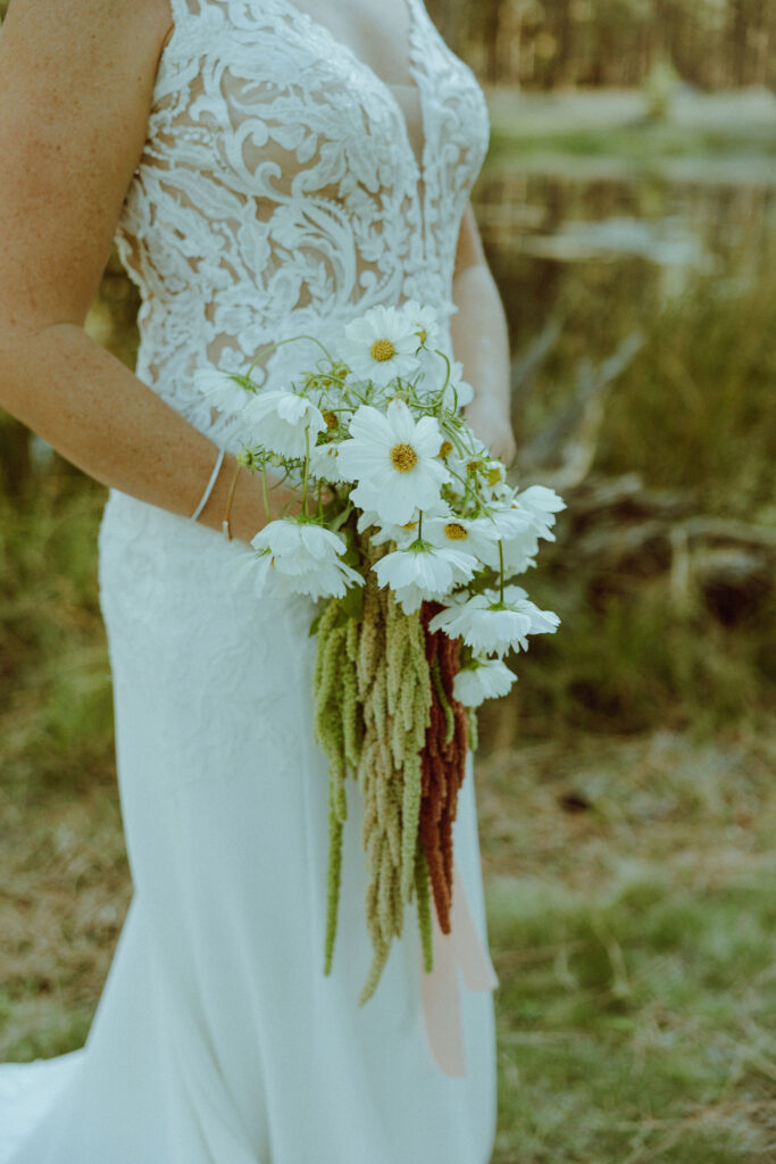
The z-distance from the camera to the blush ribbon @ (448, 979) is 63 inches.
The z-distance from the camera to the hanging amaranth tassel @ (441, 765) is 55 inches.
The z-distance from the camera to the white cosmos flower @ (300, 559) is 48 inches.
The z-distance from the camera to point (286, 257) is 56 inches.
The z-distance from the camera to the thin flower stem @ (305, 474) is 49 inches.
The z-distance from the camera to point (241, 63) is 53 inches.
